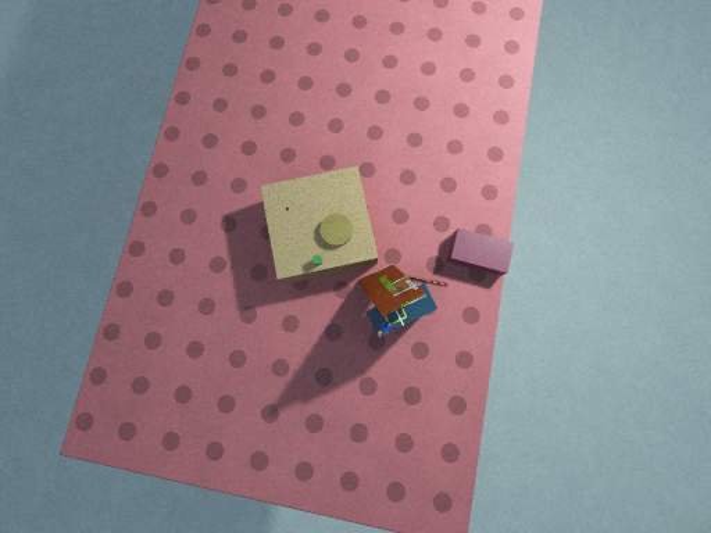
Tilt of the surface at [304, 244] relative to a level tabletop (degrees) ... 0 deg
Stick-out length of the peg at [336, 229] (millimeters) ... 7 mm
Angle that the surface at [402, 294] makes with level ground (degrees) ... 63 deg
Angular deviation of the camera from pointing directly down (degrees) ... 10 deg
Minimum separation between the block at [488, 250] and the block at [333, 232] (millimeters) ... 94 mm
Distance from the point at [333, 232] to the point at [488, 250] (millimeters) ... 199 mm
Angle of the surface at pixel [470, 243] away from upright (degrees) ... 90 deg
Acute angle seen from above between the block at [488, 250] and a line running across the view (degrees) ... 16 deg
